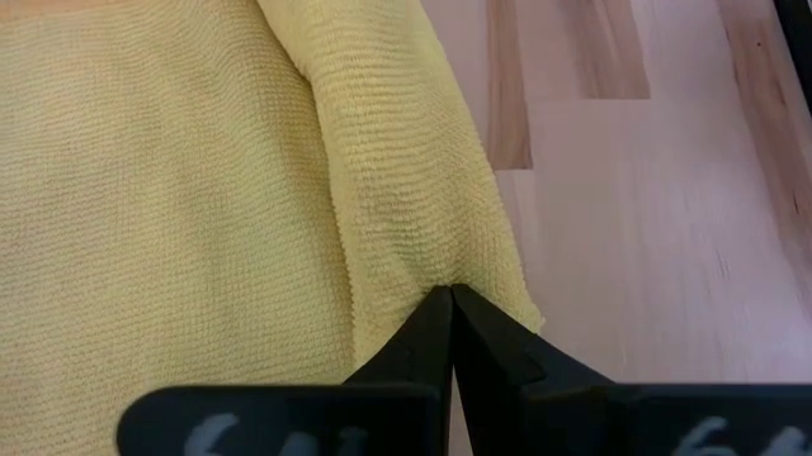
| fingertip-to-yellow towel at pixel x=438, y=269 distance | 0.010 metres |
